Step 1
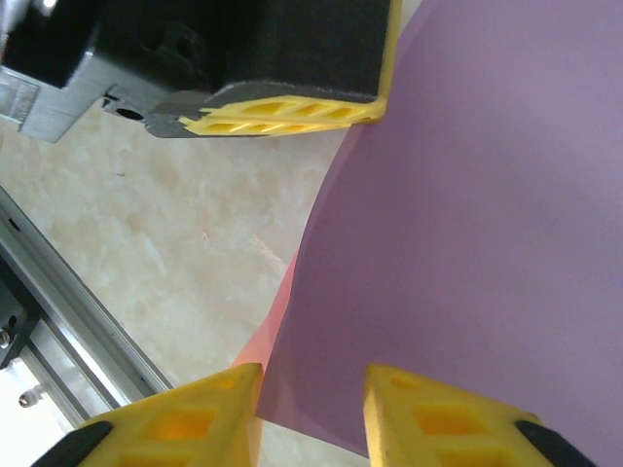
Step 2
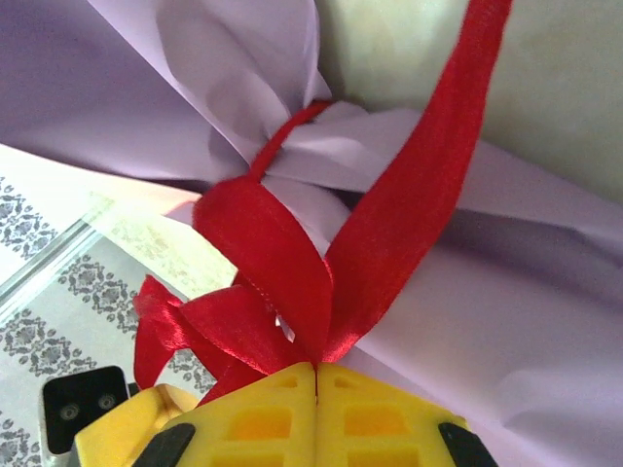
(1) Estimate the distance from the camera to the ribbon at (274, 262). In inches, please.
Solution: 3.8 inches
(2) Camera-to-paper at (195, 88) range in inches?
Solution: 3.6 inches
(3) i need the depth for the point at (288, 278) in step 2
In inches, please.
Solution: 3.7 inches
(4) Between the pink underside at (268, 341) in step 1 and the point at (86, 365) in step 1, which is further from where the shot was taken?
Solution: the point at (86, 365) in step 1
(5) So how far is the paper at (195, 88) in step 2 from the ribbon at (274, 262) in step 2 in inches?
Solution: 1.8 inches
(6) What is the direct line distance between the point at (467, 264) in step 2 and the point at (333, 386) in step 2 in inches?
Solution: 1.8 inches
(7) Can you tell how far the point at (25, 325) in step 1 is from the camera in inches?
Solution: 10.4 inches
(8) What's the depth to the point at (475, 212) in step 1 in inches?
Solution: 6.2 inches
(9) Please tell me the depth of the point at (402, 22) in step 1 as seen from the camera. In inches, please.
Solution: 6.2 inches
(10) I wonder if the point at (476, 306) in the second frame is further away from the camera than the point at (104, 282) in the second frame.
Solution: no
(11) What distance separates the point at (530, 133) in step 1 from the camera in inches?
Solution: 5.7 inches
